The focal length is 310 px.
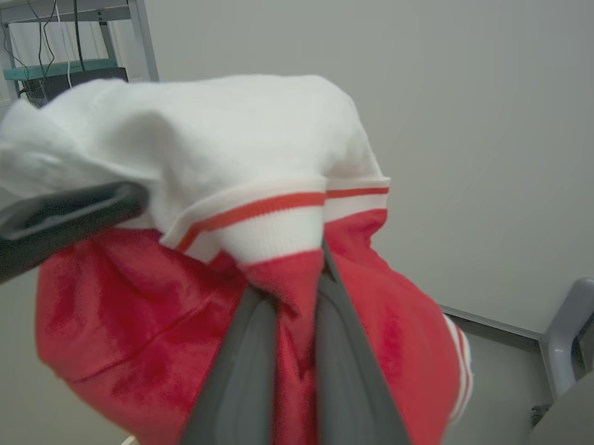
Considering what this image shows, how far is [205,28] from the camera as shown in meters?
0.626

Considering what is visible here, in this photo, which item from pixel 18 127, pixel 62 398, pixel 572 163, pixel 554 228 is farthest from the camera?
pixel 62 398

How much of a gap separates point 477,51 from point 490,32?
1.11 inches

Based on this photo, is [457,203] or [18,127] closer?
[18,127]

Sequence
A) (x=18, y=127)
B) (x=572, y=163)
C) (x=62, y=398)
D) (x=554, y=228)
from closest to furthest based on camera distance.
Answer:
(x=18, y=127)
(x=572, y=163)
(x=554, y=228)
(x=62, y=398)

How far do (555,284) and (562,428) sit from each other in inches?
11.77

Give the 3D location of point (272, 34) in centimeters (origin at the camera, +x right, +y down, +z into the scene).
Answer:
(-4.7, -35.7, 57.0)

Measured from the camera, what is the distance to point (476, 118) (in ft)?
1.600

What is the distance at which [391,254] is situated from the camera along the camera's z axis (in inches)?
26.78

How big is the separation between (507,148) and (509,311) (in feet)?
1.147

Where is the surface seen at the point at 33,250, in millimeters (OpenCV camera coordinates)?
(-61, 7, 69)

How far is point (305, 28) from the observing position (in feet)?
1.767

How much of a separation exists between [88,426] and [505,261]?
33.20 inches

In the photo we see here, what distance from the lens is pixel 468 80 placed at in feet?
1.534

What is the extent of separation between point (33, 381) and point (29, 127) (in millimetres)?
809

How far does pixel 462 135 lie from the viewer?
508 millimetres

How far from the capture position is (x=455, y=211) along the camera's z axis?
0.574 meters

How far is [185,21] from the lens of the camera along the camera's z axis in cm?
63.6

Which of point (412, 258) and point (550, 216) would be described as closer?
point (550, 216)

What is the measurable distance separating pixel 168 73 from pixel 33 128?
29.80 inches

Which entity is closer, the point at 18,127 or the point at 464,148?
the point at 18,127

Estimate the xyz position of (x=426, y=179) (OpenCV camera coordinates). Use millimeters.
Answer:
(242, -81, 570)

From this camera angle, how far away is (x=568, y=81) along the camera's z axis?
1.351 feet
